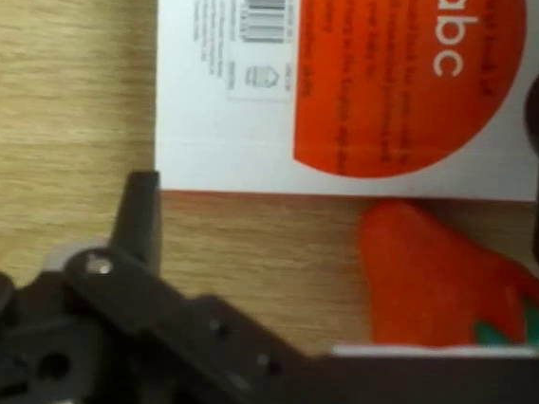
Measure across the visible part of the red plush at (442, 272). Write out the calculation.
True span ≈ 4.0 cm
Edges: (363, 275), (531, 270)
Span in pixels = √((531 - 363)² + (275 - 270)²) = 168 px
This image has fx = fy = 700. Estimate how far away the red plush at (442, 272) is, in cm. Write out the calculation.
Distance = focal length × true span / span in pixels = 700 × 4.0 / 168 = 16.7 cm
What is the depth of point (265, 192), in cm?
19.4
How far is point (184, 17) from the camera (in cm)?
17.6
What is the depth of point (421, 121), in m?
0.179
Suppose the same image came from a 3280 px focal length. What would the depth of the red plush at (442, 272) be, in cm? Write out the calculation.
Distance = focal length × true span / span in pixels = 3280 × 4.0 / 168 = 78.1 cm
